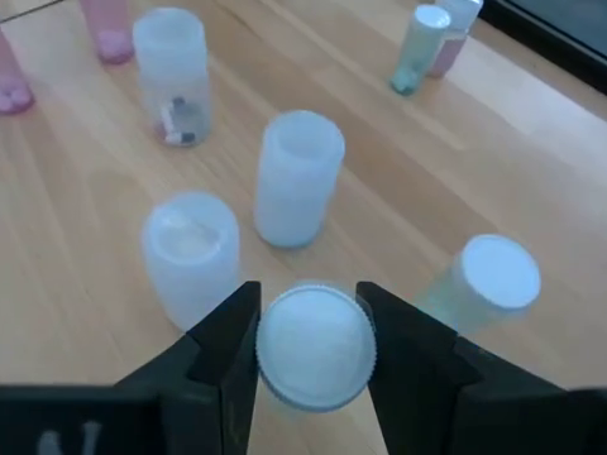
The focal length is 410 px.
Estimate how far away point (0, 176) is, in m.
0.212
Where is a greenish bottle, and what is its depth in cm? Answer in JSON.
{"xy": [478, 285], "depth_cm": 13.0}
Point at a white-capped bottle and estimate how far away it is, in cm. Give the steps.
Location: (312, 360)
Edge pixels: (316, 283), (316, 411)
Span in the image = 411 - 283 = 128 px
Real span ~ 2.6 cm
Distance = focal length * real span / span in the image = 410 * 2.6 / 128 = 8.3 cm
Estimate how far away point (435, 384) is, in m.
0.068
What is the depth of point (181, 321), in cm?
16.8
